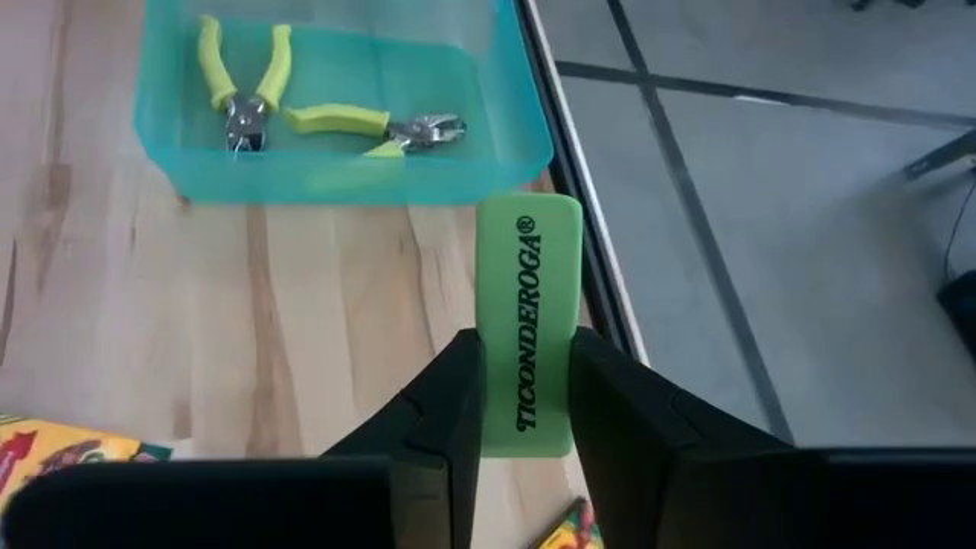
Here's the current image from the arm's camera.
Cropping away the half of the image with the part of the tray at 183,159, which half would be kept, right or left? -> Right
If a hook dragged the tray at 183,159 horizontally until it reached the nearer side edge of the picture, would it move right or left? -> Left
